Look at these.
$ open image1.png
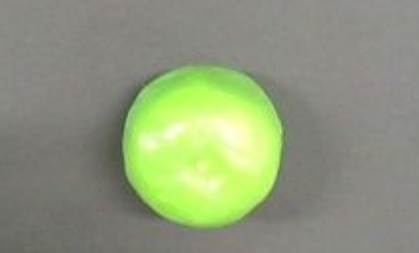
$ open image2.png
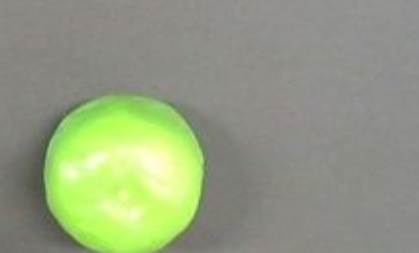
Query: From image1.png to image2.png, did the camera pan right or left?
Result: Right.
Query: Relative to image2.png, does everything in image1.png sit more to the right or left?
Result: Right.
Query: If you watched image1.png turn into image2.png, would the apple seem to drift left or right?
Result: Left.
